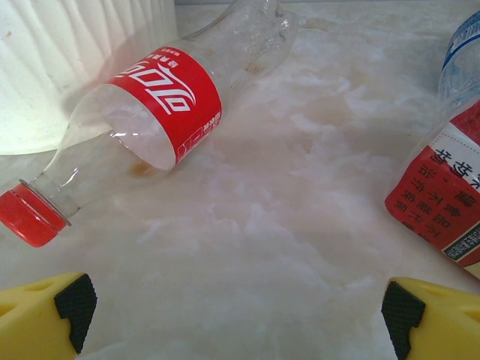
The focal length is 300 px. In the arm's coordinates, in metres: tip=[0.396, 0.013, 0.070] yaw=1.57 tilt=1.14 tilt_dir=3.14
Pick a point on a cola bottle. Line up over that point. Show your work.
Cola bottle: at (169, 101)
Where the gripper would land: (236, 332)
Offset right in the picture ≈ -0.036 m
Offset up in the picture ≈ 0.102 m
Picture right, in the arm's axes = (cos(yaw), sin(yaw)) = (cos(1.57), sin(1.57)) = (0.001, 1.000)
Picture up, in the arm's axes = (-sin(yaw), cos(yaw)) = (-1.000, 0.001)
Move = offset right · picture right + offset up · picture up = -0.036 · (0.001, 1.000) + 0.102 · (-1.000, 0.001) = (-0.102, -0.036) m
New position = tip + move = (0.396, 0.013) + (-0.102, -0.036) = (0.294, -0.023) m
Distance to move = √((-0.102)² + (-0.036)²) = 0.108 m
Already lined up (within 0.02 m)? 0.108 ≥ 0.02, so no
